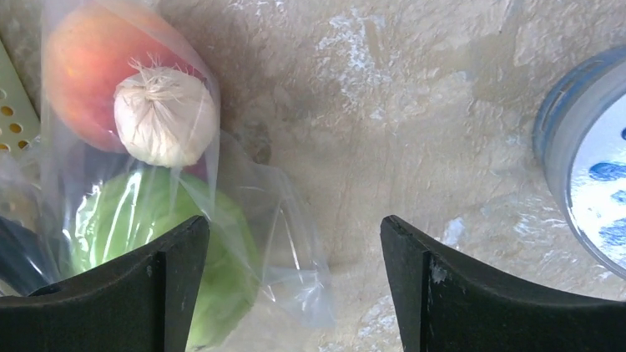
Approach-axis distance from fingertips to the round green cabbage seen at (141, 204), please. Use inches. The approach depth from the fingertips to the round green cabbage seen at (141, 204) is about 0.4 inches.
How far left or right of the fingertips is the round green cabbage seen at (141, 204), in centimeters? Compared with the fingertips, the round green cabbage seen at (141, 204) sits off to the side by 6.6 centimeters to the left.
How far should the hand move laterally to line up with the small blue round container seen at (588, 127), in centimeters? Laterally, the small blue round container seen at (588, 127) lies away from the gripper tips by 7.3 centimeters to the right.
